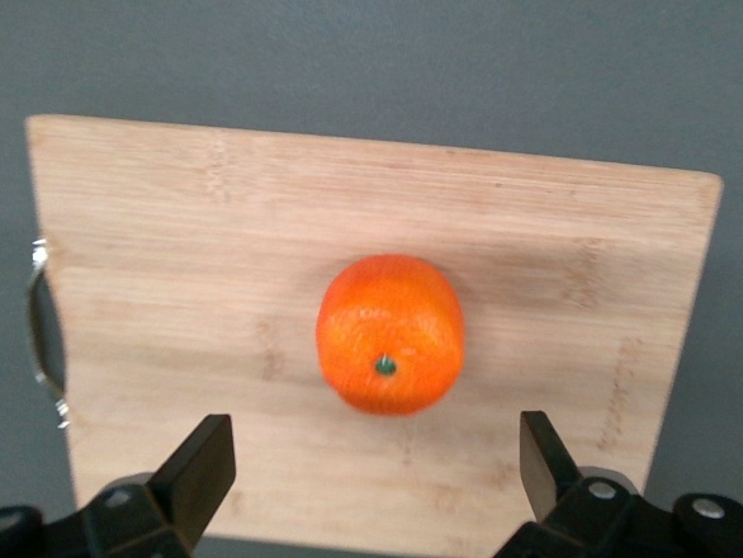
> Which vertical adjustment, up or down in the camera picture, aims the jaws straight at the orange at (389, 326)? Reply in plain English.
Up, in the image.
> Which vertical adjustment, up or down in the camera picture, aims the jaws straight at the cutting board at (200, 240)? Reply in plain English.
Up, in the image.
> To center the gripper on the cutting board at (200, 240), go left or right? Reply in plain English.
I'd say left.
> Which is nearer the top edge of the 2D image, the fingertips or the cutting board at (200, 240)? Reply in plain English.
The cutting board at (200, 240) is nearer the top of the 2D image than the fingertips.
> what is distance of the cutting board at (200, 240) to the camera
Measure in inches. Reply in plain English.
I'd estimate 9.6 inches.
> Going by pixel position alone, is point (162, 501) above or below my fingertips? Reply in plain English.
In the picture, point (162, 501) is below the fingertips.
